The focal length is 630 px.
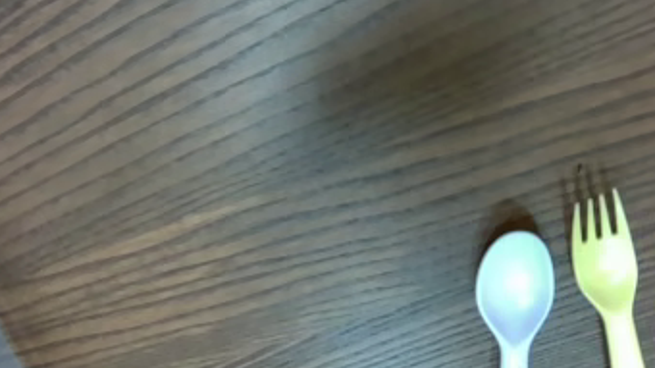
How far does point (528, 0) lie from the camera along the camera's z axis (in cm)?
23.1

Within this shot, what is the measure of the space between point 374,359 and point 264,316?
2.15 inches

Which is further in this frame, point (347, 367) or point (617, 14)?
point (347, 367)

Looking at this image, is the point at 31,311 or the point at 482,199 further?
the point at 31,311

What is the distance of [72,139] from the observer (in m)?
0.268

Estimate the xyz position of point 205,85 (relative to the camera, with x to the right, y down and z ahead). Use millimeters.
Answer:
(-49, -40, 254)

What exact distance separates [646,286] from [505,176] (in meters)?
0.081

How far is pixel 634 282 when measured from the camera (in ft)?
0.846

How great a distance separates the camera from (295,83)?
9.85 inches

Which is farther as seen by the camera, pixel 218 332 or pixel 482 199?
pixel 218 332

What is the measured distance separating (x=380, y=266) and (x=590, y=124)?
10.5 cm

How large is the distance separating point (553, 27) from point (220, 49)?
0.423 feet

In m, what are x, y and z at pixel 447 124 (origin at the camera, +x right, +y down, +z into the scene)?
(0.048, -0.024, 0.250)

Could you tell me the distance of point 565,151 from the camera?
9.80 inches

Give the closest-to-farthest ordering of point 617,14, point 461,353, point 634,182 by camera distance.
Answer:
point 617,14
point 634,182
point 461,353

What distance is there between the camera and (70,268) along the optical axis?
290mm

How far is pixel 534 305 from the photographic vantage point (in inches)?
10.33

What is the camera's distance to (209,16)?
0.245 metres

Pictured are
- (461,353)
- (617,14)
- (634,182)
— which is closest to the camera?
(617,14)

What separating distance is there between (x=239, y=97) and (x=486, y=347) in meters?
0.156

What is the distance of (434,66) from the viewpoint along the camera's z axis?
243 mm

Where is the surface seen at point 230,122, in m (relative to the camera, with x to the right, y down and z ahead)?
(-0.040, -0.025, 0.259)

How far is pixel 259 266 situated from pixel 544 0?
16.1 cm
